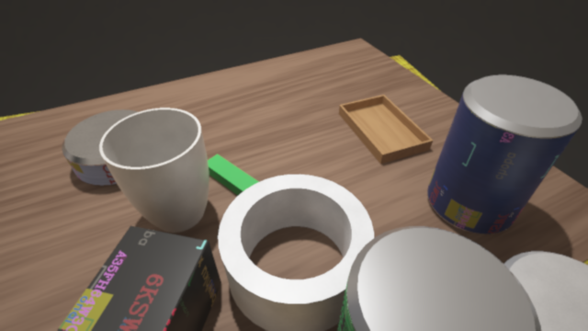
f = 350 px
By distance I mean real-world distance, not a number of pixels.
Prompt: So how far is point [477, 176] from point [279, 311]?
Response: 6.6 in

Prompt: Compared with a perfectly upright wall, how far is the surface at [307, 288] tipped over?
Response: 90°

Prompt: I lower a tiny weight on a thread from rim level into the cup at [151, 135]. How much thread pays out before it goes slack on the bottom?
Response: 3.3 in

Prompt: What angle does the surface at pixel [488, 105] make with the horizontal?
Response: 1°

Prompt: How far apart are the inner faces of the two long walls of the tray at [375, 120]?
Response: 2.2 in

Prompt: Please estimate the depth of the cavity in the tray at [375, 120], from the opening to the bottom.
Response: 0.4 in

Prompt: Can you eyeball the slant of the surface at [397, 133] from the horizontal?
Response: 0°

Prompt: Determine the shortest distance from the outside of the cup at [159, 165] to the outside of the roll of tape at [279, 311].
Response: 1.2 in

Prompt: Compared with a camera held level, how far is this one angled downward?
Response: 43°

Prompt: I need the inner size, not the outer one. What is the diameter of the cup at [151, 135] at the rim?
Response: 2.6 in

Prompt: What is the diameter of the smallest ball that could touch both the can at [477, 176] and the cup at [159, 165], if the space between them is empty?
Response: 7.4 in

